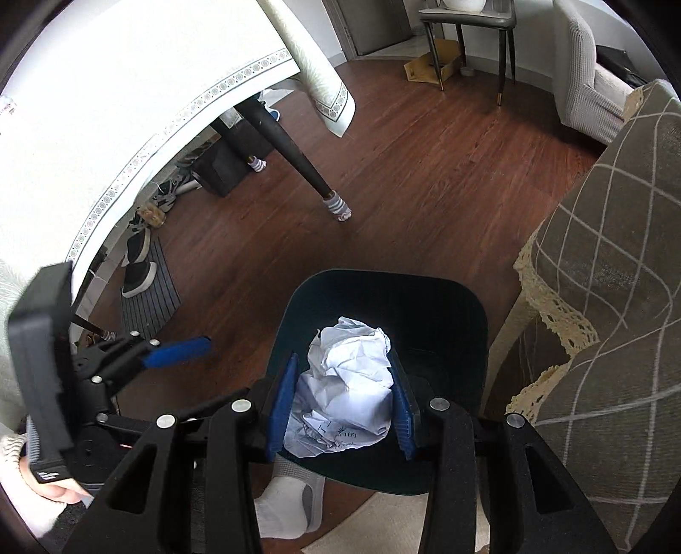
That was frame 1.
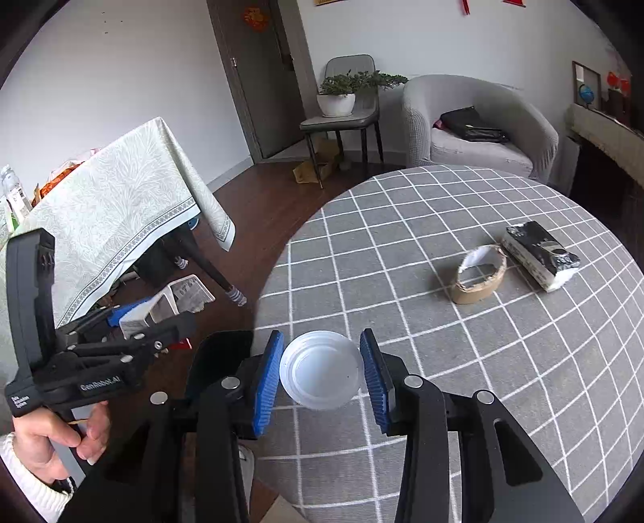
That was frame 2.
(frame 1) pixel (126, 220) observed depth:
1097 millimeters
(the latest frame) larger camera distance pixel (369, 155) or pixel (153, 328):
Pixel (369, 155)
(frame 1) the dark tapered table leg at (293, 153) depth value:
516 millimeters
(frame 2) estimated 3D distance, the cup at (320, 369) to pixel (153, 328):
114 millimeters
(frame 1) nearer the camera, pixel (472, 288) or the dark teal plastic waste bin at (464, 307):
The dark teal plastic waste bin at (464, 307)
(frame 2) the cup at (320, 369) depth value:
118 millimeters
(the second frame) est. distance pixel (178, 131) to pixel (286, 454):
2109 millimeters
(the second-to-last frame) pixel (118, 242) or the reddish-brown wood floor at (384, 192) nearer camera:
The reddish-brown wood floor at (384, 192)
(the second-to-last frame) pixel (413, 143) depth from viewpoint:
786 millimeters
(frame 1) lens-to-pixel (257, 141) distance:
927 millimeters
